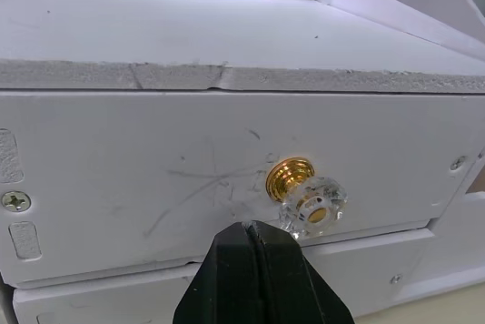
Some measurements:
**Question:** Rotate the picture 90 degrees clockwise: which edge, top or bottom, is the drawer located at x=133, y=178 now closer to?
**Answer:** Top

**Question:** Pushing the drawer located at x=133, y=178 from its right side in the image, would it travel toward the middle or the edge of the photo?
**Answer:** The edge

